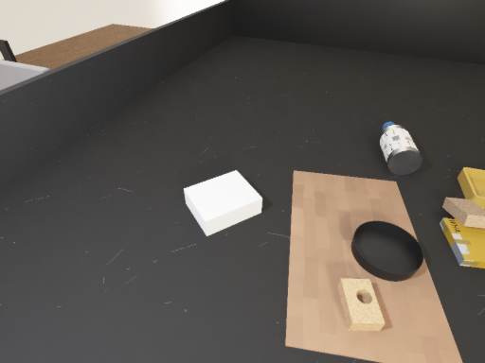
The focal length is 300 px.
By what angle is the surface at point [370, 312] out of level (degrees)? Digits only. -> 0
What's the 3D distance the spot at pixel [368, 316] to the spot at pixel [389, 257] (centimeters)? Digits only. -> 13
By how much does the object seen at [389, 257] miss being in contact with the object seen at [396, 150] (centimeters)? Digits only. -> 18
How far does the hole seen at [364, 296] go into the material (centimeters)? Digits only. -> 2
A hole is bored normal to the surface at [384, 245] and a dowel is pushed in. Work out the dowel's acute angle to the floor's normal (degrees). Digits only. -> 0
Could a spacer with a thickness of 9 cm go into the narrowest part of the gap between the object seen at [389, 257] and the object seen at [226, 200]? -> Yes.
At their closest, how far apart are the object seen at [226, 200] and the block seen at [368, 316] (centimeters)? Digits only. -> 18
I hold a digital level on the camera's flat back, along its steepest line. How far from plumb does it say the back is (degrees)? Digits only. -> 40
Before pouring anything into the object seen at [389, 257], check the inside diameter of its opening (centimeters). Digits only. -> 10
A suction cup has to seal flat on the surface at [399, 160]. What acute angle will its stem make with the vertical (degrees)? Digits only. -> 90
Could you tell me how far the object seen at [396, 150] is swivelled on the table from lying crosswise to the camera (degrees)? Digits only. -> 81
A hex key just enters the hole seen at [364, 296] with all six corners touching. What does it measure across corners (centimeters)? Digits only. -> 2
